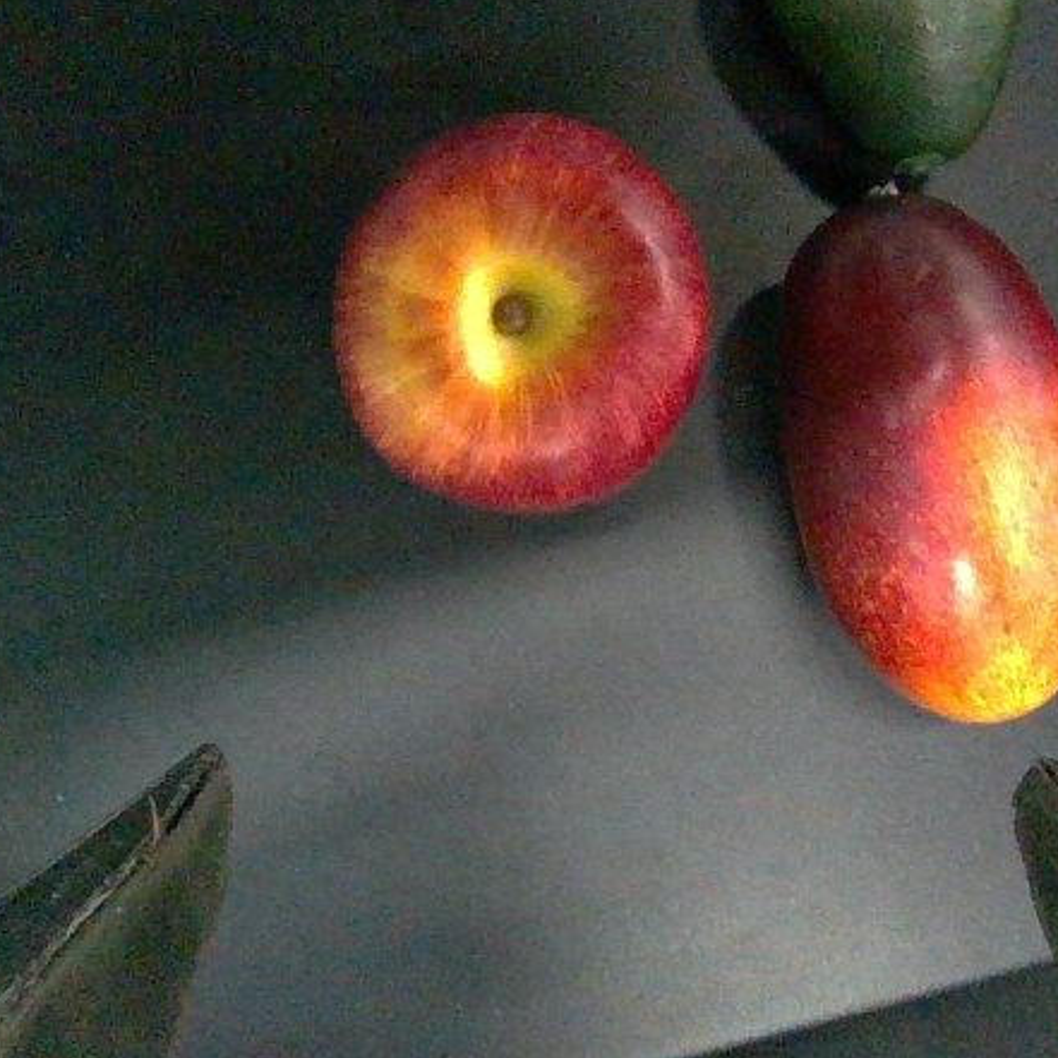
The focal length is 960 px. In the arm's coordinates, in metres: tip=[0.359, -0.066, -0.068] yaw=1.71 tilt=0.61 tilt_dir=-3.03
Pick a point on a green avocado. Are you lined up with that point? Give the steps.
Green avocado: at (905, 58)
Going straight down, the gripper lands at: (560, 710)
Gap right in the image ~ 0.069 m
Gap up in the image ~ 0.142 m
Image right, in the arm's axes = (cos(yaw), sin(yaw)) = (cos(1.71), sin(1.71)) = (-0.139, 0.990)
Image up, in the arm's axes = (-sin(yaw), cos(yaw)) = (-0.990, -0.139)
Move = gap right * image right + gap up * image up = 0.069 * (-0.139, 0.990) + 0.142 * (-0.990, -0.139) = (-0.150, 0.049) m
New position = tip + move = (0.359, -0.066) + (-0.150, 0.049) = (0.209, -0.017) m
Length of the move = sqrt((-0.150)**2 + 0.049**2) = 0.158 m
Lined up (within 0.02 m)? 0.158 >= 0.02, so no
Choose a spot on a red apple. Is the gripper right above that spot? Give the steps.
Red apple: at (521, 279)
Going straight down, the gripper lands at: (560, 710)
Gap right in the image ~ -0.012 m
Gap up in the image ~ 0.082 m
Image right, in the arm's axes = (cos(yaw), sin(yaw)) = (cos(1.71), sin(1.71)) = (-0.139, 0.990)
Image up, in the arm's axes = (-sin(yaw), cos(yaw)) = (-0.990, -0.139)
Move = gap right * image right + gap up * image up = -0.012 * (-0.139, 0.990) + 0.082 * (-0.990, -0.139) = (-0.080, -0.023) m
New position = tip + move = (0.359, -0.066) + (-0.080, -0.023) = (0.279, -0.089) m
Length of the move = sqrt((-0.080)**2 + (-0.023)**2) = 0.083 m
Lined up (within 0.02 m)? 0.083 >= 0.02, so no
